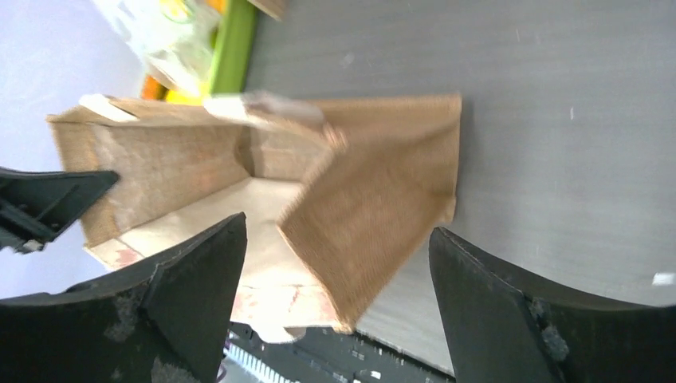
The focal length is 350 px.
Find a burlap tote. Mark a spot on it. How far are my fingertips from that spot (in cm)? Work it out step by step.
Where the fingertips would meet: at (332, 231), depth ≈ 14.9 cm
Burlap tote: at (334, 169), depth ≈ 20.4 cm
Forward = object depth − fingertip depth = 20.4 − 14.9 = 5.5 cm
Right of the fingertips ≈ 0.0 cm
Down from the fingertips ≈ -3.0 cm
Straight-line distance = √(forward² + right² + down²) = √(5.5² + 0.0² + (-3.0)²) = 6.3 cm
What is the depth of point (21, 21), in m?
0.599
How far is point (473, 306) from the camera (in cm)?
9.9
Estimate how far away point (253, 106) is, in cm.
20.4
